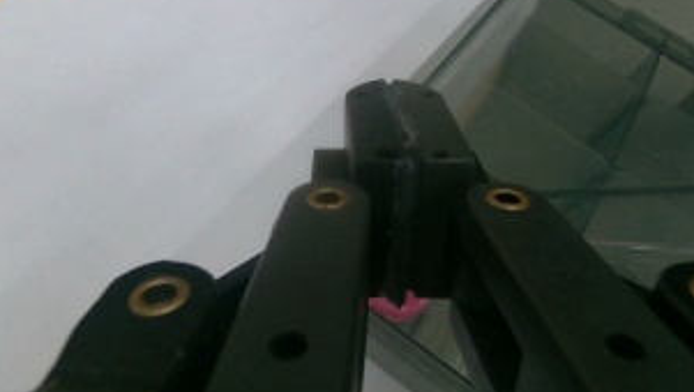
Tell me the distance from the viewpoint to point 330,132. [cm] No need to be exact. Close to 21 centimetres.
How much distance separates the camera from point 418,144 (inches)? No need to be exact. Point 418,144 sits about 4 inches away.
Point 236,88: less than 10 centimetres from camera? No
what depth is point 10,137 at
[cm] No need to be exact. Estimated at 19 centimetres.
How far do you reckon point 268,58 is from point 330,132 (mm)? Roughly 49 millimetres in a straight line.
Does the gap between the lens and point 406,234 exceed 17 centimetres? No
